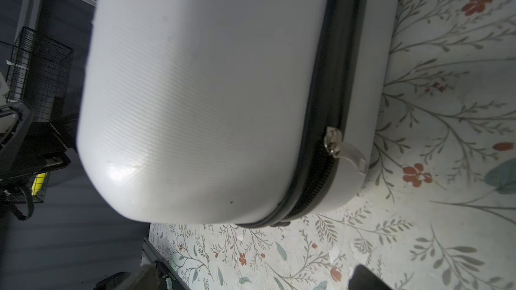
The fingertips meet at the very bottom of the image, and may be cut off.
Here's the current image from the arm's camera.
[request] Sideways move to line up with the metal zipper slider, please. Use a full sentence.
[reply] Measured sideways from the fingers, the position of the metal zipper slider is 51 mm right.
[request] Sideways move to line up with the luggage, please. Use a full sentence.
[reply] Measured sideways from the fingers, the position of the luggage is 28 mm left.
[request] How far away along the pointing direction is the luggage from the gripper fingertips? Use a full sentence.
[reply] Counting only the direction the gripper points, the luggage is ahead of the jaw tips by 8 mm.
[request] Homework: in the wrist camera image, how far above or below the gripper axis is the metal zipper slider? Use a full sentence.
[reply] In the gripper frame, the vertical correction needed to align with the metal zipper slider is 43 mm up.
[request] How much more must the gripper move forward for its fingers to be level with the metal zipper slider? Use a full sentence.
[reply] In the pointing direction, the distance still to close between the jaws and the metal zipper slider is 43 mm.
